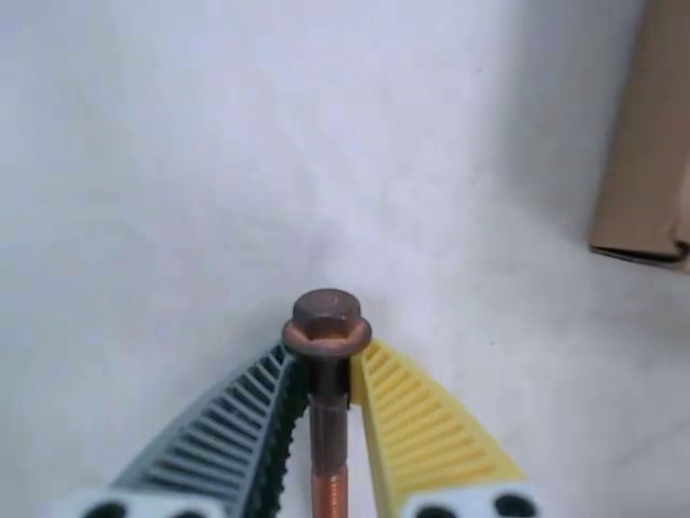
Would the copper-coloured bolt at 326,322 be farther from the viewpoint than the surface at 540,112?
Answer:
Nope.
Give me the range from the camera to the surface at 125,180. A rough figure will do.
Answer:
6 inches from the camera.
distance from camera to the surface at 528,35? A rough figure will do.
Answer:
6 inches, roughly.
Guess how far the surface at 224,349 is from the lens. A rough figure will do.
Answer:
6 inches from the camera.
